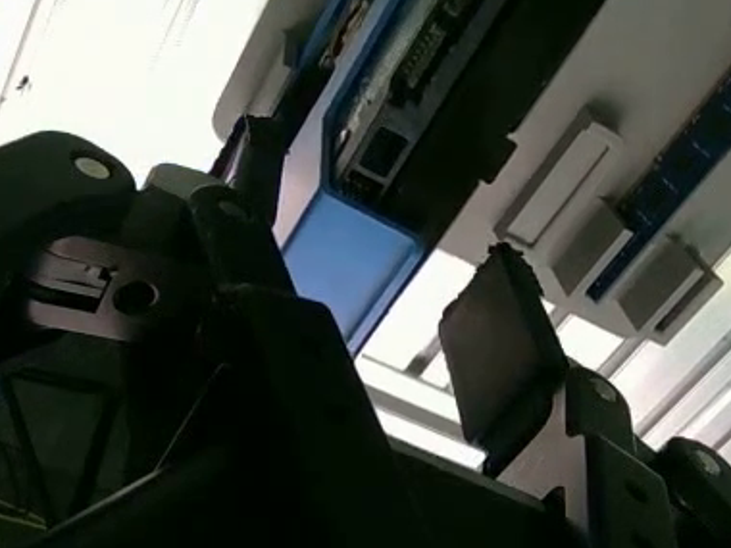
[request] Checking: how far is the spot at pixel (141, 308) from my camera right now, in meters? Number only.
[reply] 0.102
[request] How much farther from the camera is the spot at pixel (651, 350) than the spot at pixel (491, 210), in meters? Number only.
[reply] 0.054
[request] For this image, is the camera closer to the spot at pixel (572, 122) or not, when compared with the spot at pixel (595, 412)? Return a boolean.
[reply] False
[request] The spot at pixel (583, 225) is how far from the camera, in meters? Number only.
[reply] 0.305
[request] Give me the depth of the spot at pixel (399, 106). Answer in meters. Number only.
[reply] 0.126
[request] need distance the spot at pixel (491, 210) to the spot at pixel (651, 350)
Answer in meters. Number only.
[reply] 0.115
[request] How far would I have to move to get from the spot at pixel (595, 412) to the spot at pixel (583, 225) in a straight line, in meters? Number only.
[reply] 0.201
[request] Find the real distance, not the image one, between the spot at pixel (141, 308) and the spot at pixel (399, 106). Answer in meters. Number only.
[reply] 0.054
